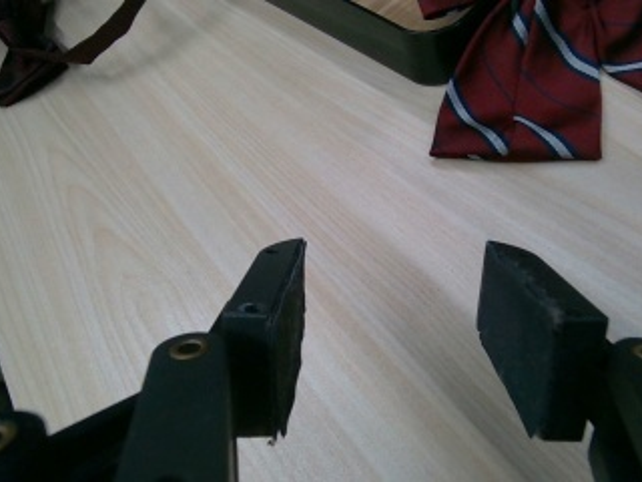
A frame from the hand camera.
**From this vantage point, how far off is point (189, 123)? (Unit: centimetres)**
It's about 24.1 centimetres away.

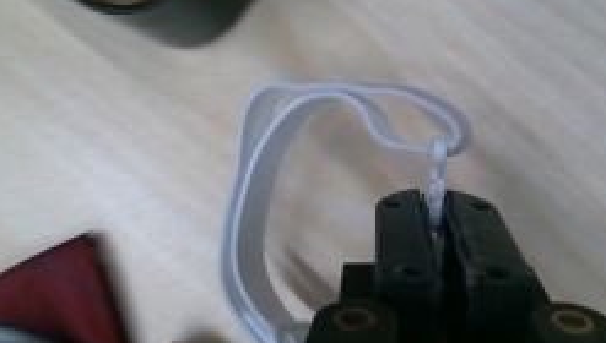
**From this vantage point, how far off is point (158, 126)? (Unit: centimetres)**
It's about 14.8 centimetres away.

